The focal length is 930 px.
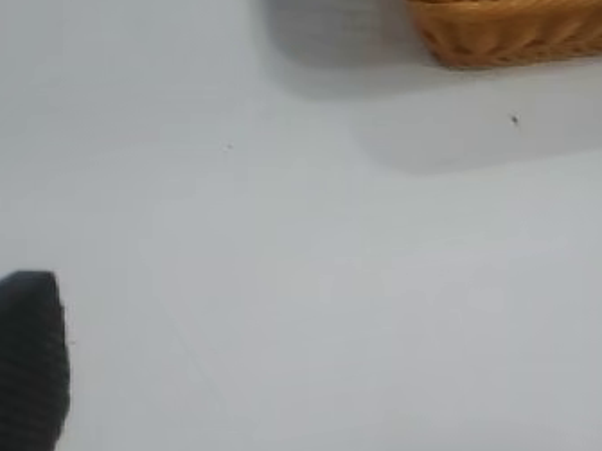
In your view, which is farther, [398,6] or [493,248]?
[398,6]

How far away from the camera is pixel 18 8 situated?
48.5cm

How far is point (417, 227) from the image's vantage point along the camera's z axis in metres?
0.404

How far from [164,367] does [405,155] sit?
0.461 feet

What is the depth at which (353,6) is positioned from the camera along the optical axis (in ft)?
1.574

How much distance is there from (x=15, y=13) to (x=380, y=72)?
0.616 feet

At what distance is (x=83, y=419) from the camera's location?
1.206 ft

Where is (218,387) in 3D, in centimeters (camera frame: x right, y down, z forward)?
(-3.1, 6.1, 37.0)

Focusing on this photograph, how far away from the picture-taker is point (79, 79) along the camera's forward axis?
457 mm

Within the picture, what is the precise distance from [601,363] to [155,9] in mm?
280

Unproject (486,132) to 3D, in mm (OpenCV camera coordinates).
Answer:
(87, -44, 430)

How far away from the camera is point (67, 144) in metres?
0.436

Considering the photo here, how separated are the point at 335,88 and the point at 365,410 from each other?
0.162 m

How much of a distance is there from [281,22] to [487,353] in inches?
8.10

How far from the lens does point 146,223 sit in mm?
412

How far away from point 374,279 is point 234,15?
6.72 inches

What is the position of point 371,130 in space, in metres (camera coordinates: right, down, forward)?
(0.033, -0.045, 0.434)

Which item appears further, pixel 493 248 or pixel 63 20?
pixel 63 20

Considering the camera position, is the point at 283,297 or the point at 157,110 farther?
the point at 157,110

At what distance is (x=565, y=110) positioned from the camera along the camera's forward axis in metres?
0.435

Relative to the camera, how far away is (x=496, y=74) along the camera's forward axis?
447mm
